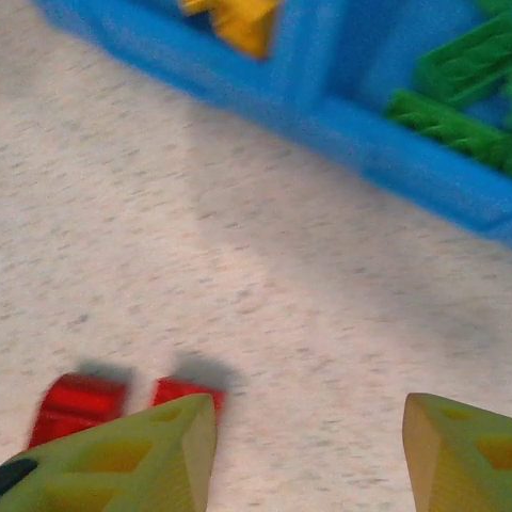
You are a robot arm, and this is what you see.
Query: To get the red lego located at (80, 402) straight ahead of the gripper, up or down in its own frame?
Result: Down
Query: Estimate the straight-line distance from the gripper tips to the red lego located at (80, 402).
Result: 0.146 meters
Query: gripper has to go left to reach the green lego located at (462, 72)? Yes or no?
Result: No
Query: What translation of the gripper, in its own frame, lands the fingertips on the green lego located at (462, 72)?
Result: 0.085 meters to the right / 0.064 meters up / 0.181 meters forward
